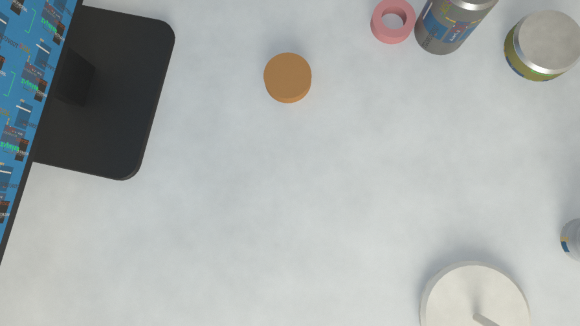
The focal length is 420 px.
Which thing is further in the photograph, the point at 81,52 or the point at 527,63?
the point at 81,52

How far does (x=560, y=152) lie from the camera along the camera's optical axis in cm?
52.8

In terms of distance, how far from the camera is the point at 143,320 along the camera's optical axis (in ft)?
1.684

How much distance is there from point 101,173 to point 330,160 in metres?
0.289

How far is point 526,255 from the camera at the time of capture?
51.0 cm

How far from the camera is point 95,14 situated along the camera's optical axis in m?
0.567

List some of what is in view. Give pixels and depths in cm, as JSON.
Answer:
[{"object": "can", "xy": [543, 45], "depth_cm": 51.3}, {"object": "cylinder", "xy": [287, 77], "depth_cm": 53.3}, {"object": "monitor", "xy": [87, 92], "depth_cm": 54.9}]

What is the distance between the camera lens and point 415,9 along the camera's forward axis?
564 mm

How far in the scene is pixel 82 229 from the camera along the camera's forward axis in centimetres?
53.3

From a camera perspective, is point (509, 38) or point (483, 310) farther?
point (509, 38)

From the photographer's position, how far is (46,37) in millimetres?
437

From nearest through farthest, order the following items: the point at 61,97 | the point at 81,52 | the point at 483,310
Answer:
the point at 483,310, the point at 61,97, the point at 81,52

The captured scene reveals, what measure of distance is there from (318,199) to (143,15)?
1.125 feet

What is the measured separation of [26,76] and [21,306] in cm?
28.9

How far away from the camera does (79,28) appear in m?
0.565

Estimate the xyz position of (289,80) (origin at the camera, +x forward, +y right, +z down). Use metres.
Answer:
(0.533, 0.000, -0.104)

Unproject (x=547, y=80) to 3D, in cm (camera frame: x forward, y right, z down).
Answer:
(53.6, 32.7, -10.5)

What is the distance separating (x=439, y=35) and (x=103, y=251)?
1.598 ft
